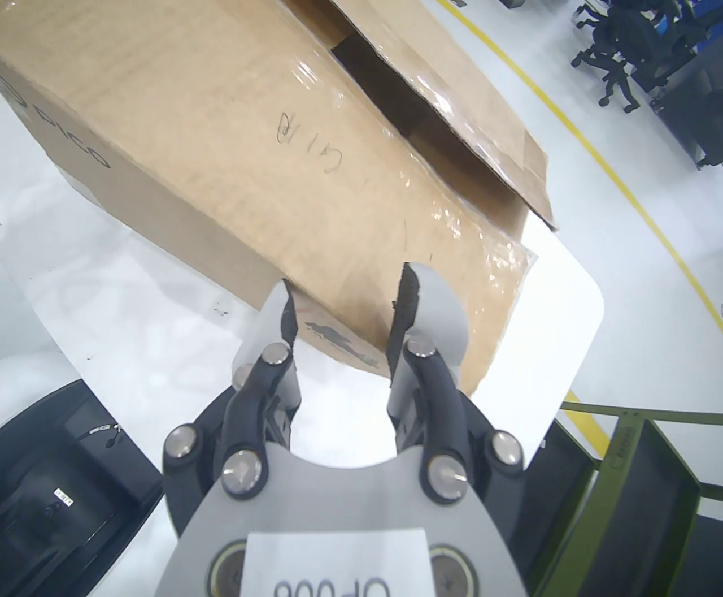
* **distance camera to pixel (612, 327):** 129 centimeters
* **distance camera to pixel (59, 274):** 27 centimeters
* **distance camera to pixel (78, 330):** 26 centimeters
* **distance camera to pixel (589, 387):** 118 centimeters
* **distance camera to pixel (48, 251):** 27 centimeters
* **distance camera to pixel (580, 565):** 48 centimeters
